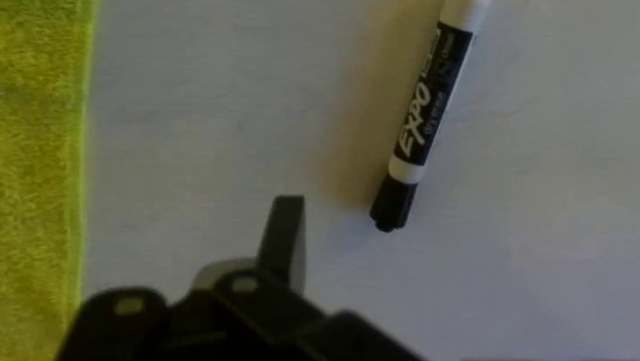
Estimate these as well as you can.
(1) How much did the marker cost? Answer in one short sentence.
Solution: The photo doesn't show what the marker cost.
(2) How far is the surface at (x=473, y=200) to the surface at (x=296, y=96), in cm? Just the number.
Solution: 10.9
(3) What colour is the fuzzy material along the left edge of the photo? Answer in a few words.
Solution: Yellow-green
(4) I want to know how far the table located at (x=610, y=28) is from the marker located at (x=430, y=89). Measure in cm. Just the number.
Solution: 9.3
(5) depth of the marker located at (x=430, y=89)
Measure in cm. Just the number.
Solution: 28.8
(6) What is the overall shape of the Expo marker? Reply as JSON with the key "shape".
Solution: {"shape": "cylinder"}
